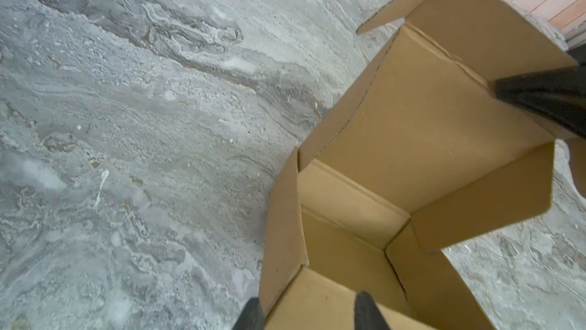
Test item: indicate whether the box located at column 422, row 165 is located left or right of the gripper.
Right, that's it.

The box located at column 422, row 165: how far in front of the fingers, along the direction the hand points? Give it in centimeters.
15.7 cm more.

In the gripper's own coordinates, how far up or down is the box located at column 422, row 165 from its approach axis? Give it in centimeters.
It's 4.9 cm down in the gripper's frame.

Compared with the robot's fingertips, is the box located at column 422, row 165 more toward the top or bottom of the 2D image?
The box located at column 422, row 165 is nearer the top of the 2D image than the robot's fingertips.

